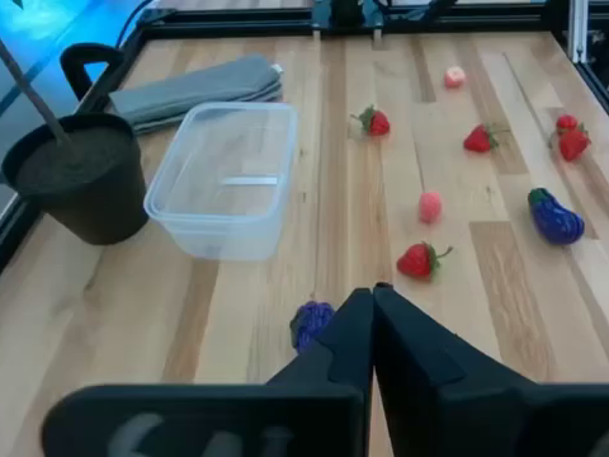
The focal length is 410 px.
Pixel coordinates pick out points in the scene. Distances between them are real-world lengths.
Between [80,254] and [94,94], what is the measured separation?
0.983ft

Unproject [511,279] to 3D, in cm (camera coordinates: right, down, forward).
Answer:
(20.3, 5.0, 38.7)

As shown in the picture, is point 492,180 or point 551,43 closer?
point 492,180

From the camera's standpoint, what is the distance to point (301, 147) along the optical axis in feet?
1.768

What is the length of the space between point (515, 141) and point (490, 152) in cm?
4.3

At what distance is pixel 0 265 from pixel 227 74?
15.48 inches

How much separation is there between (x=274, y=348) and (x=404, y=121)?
36.0cm

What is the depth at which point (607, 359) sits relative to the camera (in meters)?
0.330

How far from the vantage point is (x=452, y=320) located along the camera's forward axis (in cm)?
36.6

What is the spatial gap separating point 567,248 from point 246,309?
33.2cm

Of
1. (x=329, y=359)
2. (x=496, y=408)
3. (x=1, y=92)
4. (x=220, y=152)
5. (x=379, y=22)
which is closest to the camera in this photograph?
(x=496, y=408)

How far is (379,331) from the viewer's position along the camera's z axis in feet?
0.282

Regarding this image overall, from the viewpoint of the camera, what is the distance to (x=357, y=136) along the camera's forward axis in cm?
54.7

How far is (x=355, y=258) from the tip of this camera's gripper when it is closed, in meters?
0.313

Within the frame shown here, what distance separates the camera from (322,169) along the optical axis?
20.02 inches

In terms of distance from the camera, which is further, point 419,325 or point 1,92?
point 1,92

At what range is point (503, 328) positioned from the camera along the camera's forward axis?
14.04 inches

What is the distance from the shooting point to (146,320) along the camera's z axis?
39.2 cm

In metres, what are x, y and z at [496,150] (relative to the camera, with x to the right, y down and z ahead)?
(0.246, -0.100, 0.509)

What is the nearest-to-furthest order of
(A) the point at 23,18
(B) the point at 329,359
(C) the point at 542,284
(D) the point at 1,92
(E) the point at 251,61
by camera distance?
(B) the point at 329,359 < (C) the point at 542,284 < (E) the point at 251,61 < (D) the point at 1,92 < (A) the point at 23,18

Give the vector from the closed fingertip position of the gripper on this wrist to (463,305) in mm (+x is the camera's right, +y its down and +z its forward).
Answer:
(132, 52, 266)

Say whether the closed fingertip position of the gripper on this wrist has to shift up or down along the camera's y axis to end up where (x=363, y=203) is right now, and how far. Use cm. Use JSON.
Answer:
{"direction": "up", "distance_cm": 4.8}

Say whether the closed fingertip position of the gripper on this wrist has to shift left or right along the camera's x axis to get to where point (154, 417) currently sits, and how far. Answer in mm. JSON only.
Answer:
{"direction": "left", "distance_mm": 30}

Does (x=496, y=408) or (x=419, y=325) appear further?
(x=419, y=325)

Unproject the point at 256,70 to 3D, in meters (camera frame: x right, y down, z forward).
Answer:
(-0.072, -0.243, 0.639)

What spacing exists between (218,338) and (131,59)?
551mm

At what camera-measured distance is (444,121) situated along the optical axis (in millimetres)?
555
